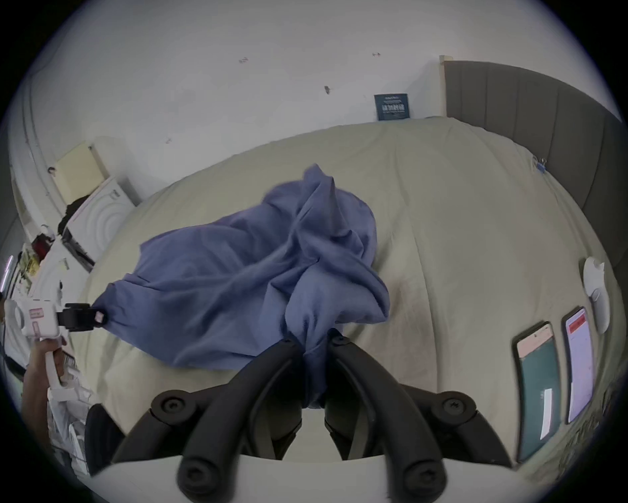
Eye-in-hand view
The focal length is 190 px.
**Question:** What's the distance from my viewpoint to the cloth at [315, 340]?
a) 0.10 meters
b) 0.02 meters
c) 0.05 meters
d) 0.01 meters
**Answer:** a

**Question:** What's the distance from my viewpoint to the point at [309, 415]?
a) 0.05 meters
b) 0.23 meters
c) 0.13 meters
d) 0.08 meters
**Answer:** c

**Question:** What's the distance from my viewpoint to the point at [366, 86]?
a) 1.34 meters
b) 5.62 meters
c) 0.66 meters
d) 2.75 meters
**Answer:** c

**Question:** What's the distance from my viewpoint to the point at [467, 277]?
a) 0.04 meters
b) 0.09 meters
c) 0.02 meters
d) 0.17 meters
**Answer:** d

